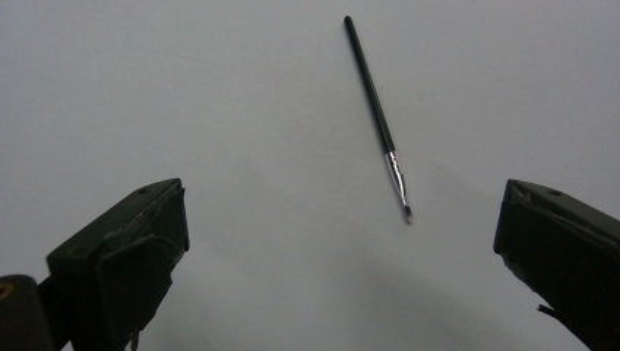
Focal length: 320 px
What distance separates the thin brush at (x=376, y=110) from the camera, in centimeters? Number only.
18.6
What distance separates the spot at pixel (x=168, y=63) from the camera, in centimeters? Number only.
22.0
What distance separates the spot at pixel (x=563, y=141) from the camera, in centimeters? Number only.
16.9
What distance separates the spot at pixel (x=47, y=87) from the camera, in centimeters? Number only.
21.8
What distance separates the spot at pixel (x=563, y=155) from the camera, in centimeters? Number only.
16.5
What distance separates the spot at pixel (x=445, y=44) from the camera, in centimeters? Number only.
20.9
